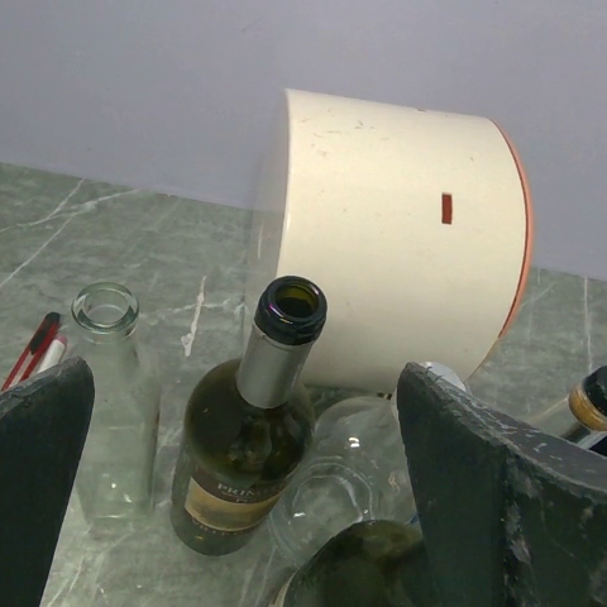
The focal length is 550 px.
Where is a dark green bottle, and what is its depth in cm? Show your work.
Pixel: (249, 417)
Opposite edges: (198, 383), (306, 449)
Span in pixels = √((306 - 198)² + (449 - 383)²) = 127 px
Actual span ≈ 6.9 cm
Depth = focal length · actual span / span in pixels = 550 · 6.9 / 127 = 29.9 cm
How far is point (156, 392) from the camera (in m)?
0.304
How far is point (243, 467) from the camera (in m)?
0.288
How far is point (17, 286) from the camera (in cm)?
54.4
